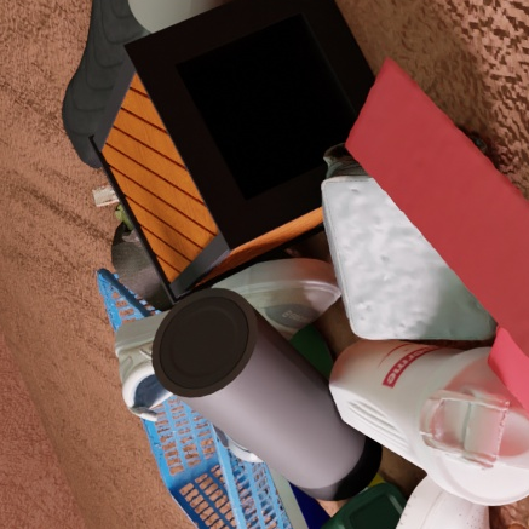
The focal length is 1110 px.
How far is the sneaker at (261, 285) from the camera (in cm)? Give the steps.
Edge pixels: (122, 391), (331, 266)
True span across the line of sight ~ 20.2 cm
Span in pixels = sqrt((331 - 122)**2 + (391 - 266)**2) = 244 px
Distance = focal length * true span / span in pixels = 1110 * 20.2 / 244 = 91.9 cm
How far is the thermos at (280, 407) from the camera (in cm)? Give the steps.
Edge pixels: (170, 311), (363, 490)
True span across the line of sight ~ 20.1 cm
Span in pixels = sqrt((363 - 170)**2 + (490 - 311)**2) = 263 px
Distance = focal length * true span / span in pixels = 1110 * 20.1 / 263 = 84.8 cm
